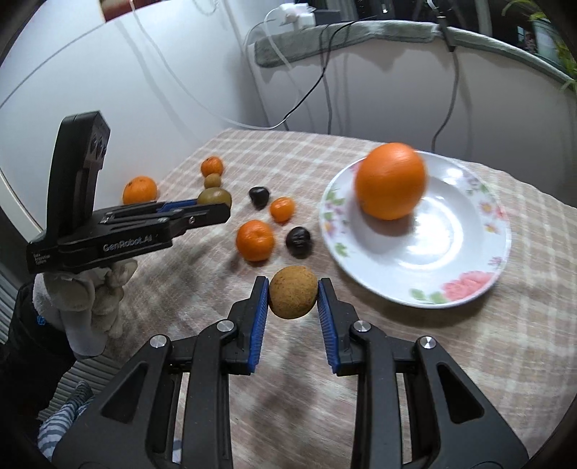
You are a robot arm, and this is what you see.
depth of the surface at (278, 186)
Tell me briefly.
Its depth is about 28.3cm.

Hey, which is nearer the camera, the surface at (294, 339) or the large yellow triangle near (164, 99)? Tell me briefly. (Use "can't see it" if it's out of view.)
can't see it

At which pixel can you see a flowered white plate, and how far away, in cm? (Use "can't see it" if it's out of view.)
(465, 274), 12.6cm

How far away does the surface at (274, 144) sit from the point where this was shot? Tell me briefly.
I'd say 36.6cm.

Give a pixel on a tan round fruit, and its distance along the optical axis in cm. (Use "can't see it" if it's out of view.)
(292, 294), 10.7cm

